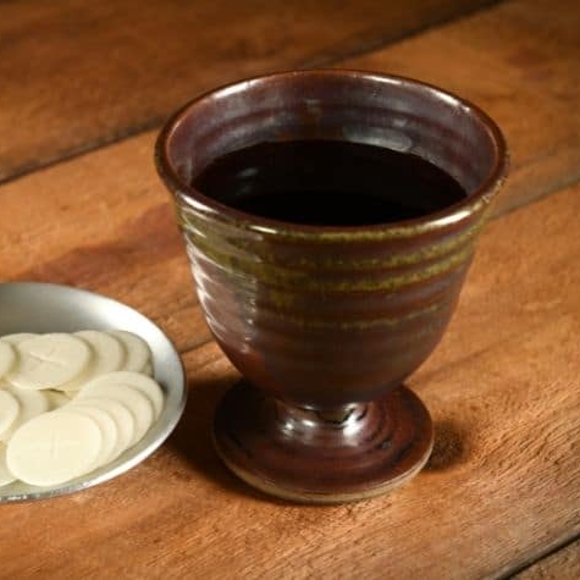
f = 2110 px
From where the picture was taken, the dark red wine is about 59.1 cm away.
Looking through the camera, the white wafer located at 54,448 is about 58.1 cm away.
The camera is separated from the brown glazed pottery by 54.1 cm.
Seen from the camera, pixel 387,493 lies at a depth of 59.5 cm.
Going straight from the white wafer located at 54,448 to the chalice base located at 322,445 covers 7.8 cm.
